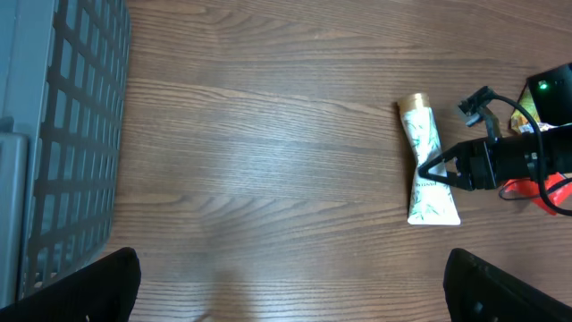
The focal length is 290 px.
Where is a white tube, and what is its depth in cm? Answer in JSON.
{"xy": [432, 206], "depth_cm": 45.3}
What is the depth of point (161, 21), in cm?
42.4
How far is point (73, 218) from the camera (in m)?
0.237
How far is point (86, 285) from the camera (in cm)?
7.2
